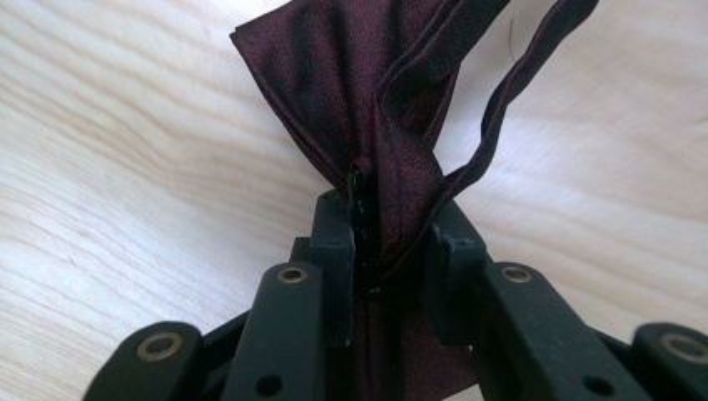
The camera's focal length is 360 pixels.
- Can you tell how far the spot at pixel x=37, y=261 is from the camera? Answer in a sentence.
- Seen from the camera, the spot at pixel x=37, y=261 lies at a depth of 12.3 cm.
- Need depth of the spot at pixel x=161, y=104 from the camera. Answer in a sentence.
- The picture puts the spot at pixel x=161, y=104 at a depth of 11.8 cm.
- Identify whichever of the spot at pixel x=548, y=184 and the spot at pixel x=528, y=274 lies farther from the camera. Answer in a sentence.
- Between the spot at pixel x=548, y=184 and the spot at pixel x=528, y=274, the object deeper in the scene is the spot at pixel x=548, y=184.
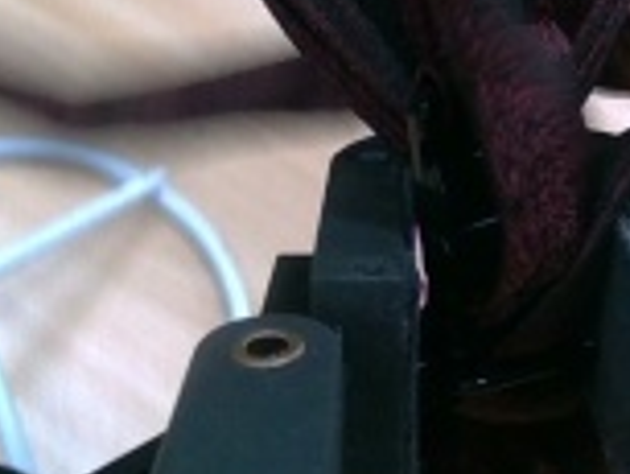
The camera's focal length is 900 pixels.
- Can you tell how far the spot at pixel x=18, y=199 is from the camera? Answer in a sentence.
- Seen from the camera, the spot at pixel x=18, y=199 lies at a depth of 26.8 cm.
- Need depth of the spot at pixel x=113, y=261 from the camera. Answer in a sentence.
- The picture puts the spot at pixel x=113, y=261 at a depth of 25.9 cm.
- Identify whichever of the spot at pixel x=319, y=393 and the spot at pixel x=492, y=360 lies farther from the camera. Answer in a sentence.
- Between the spot at pixel x=319, y=393 and the spot at pixel x=492, y=360, the object deeper in the scene is the spot at pixel x=492, y=360.
